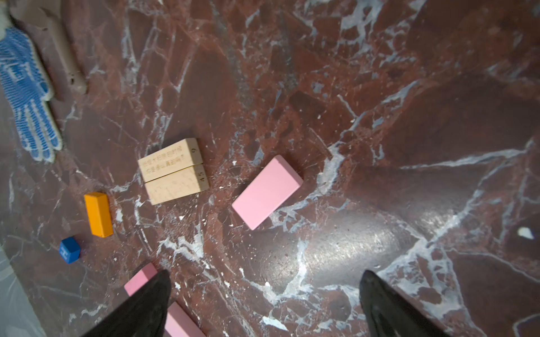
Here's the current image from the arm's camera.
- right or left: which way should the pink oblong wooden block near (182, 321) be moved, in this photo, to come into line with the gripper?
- right
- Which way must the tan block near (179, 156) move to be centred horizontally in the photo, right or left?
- right
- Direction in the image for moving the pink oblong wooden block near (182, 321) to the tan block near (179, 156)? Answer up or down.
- up
